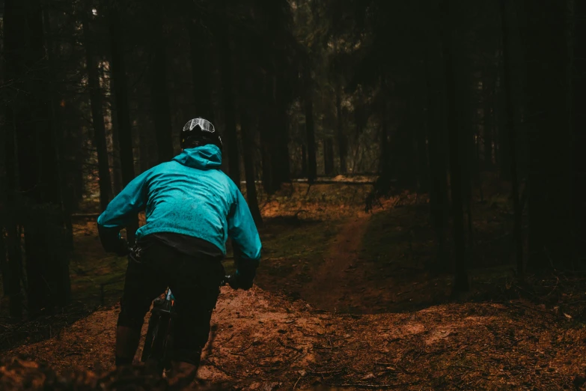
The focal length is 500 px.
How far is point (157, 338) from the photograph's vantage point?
3.63m

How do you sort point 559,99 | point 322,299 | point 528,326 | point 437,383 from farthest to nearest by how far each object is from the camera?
point 322,299 > point 559,99 > point 528,326 > point 437,383

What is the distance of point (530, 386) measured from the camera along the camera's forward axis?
4.27 metres

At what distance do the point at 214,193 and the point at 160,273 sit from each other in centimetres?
72

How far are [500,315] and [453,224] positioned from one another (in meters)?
2.93

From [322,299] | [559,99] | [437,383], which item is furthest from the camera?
[322,299]

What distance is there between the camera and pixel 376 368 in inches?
204

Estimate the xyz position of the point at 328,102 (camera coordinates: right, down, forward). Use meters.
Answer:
(2.44, -6.41, 34.81)

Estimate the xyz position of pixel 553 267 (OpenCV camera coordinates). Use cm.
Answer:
(382, 106, 736)

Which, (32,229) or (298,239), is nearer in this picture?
(32,229)

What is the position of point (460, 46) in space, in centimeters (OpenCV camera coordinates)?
(465, -414, 1392)

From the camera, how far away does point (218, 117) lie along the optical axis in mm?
26500

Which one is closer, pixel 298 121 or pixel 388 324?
pixel 388 324

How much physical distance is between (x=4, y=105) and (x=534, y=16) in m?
8.31

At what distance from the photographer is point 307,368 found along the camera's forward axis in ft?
17.9

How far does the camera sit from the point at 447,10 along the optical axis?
8.45 m

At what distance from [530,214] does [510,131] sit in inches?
55.9

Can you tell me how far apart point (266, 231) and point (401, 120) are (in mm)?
6178

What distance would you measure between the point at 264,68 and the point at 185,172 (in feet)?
51.2

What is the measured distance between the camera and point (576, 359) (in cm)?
461

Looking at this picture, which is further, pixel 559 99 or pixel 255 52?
pixel 255 52

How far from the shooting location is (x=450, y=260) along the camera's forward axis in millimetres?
11961

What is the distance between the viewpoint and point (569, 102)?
26.0ft
